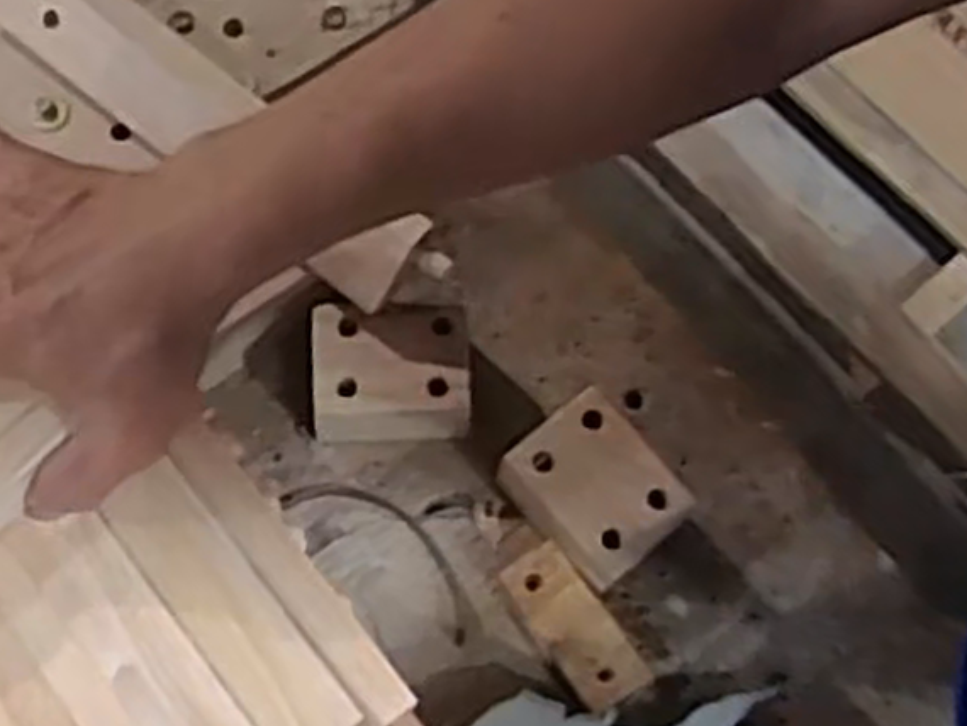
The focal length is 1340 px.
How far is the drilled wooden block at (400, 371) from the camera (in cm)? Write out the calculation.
Endpoints: (310, 371), (470, 371)
True span: about 7.7 cm
Apparent span = 470 - 310 = 160 px
Distance from the camera = focal length * true span / apparent span = 1340 * 7.7 / 160 = 64.5 cm
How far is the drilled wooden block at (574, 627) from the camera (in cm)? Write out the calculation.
Endpoints: (514, 554), (625, 702)
True span: about 8.5 cm
Apparent span = sqrt((625 - 514)^2 + (702 - 554)^2) = 185 px
Distance from the camera = focal length * true span / apparent span = 1340 * 8.5 / 185 = 61.6 cm
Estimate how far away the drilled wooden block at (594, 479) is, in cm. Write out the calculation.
Endpoints: (537, 426), (649, 554)
True span: about 7.9 cm
Apparent span = sqrt((649 - 537)^2 + (554 - 426)^2) = 170 px
Distance from the camera = focal length * true span / apparent span = 1340 * 7.9 / 170 = 62.3 cm
